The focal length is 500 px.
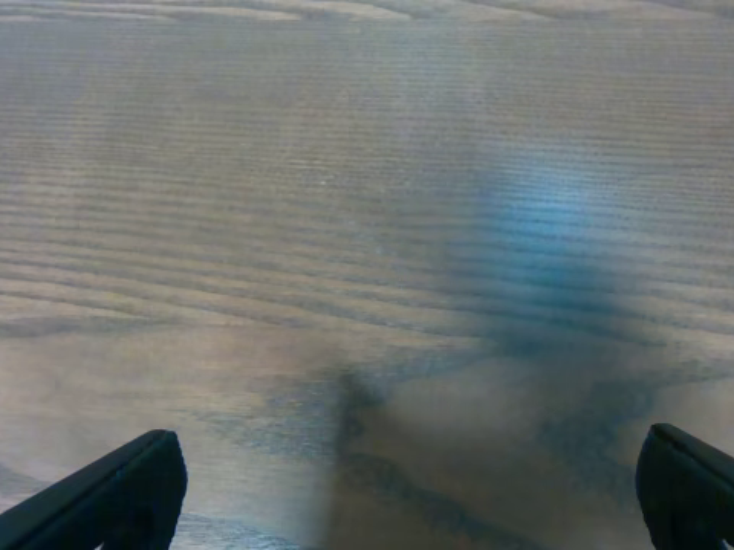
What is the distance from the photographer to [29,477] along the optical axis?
0.18 m

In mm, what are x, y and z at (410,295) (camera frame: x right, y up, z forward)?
(18, -8, 196)

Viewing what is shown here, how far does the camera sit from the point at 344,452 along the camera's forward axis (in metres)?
0.17

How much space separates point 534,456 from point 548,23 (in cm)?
21.8

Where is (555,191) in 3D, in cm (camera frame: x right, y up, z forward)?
(8.1, 3.6, 20.8)

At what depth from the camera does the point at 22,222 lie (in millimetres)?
238

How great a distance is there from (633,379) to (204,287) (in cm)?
17.0

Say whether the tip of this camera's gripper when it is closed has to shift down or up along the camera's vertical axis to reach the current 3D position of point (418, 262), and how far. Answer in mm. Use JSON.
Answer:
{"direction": "up", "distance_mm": 39}

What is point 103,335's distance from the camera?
0.21 m

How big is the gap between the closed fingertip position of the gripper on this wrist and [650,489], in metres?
0.04

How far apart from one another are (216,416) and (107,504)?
0.11 metres

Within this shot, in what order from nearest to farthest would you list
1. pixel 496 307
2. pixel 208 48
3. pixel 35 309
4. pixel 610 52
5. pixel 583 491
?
1. pixel 583 491
2. pixel 496 307
3. pixel 35 309
4. pixel 610 52
5. pixel 208 48

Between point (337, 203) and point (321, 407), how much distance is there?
0.09m

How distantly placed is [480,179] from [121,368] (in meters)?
0.17

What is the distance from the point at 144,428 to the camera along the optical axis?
187 millimetres

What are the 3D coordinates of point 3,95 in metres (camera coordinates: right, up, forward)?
(-0.195, 0.097, 0.279)

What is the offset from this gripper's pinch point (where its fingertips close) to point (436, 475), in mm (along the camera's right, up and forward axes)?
(18, -34, 71)

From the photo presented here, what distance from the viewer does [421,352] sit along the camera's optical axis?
185 mm

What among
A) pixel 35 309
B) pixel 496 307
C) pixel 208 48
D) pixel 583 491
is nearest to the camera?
pixel 583 491

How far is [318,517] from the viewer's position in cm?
16.5

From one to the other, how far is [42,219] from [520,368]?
0.22 meters

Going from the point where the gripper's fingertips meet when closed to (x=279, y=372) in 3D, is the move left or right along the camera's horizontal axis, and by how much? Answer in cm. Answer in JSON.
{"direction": "left", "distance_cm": 3.8}

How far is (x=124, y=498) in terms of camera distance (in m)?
0.08

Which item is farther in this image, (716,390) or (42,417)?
(42,417)

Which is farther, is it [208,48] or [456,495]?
[208,48]

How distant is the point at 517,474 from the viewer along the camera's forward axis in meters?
0.16

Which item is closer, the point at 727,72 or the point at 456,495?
the point at 456,495
